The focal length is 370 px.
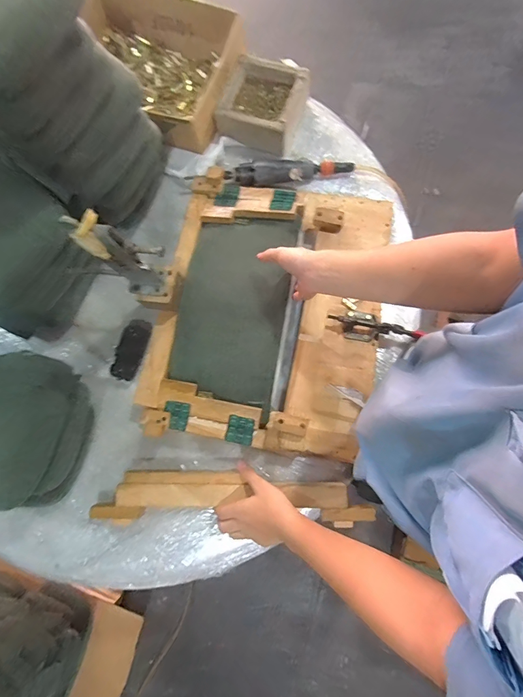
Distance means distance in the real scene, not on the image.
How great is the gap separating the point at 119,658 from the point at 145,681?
15.6cm

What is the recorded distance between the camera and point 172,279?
66.8 centimetres

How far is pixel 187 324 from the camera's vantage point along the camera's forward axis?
0.685 meters

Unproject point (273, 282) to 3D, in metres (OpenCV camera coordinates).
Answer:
(0.022, -0.124, 0.692)

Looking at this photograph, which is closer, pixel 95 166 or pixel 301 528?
pixel 301 528

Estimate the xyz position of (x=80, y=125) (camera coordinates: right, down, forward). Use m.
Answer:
(-0.277, -0.342, 0.561)

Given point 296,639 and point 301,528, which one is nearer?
point 301,528

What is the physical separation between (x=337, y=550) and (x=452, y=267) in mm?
385

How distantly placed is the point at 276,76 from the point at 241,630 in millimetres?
1706

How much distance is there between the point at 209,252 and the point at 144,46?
608 millimetres

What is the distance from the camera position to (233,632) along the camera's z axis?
1.338m

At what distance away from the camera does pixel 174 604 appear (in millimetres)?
1344

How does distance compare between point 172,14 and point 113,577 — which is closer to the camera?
point 113,577

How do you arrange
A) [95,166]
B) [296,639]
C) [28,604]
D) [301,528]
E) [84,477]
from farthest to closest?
1. [296,639]
2. [28,604]
3. [84,477]
4. [95,166]
5. [301,528]

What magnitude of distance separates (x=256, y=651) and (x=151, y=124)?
64.74 inches

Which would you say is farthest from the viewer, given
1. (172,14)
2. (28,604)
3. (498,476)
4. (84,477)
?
(28,604)

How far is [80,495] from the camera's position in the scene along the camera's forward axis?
0.708m

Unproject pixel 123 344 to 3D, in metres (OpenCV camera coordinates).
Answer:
(-0.278, -0.007, 0.745)

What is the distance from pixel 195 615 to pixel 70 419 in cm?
111.4

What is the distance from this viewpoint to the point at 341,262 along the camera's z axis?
0.510 meters

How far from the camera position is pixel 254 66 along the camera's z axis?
0.806 meters

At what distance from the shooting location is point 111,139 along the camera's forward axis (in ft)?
2.033

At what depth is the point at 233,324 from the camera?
676 mm
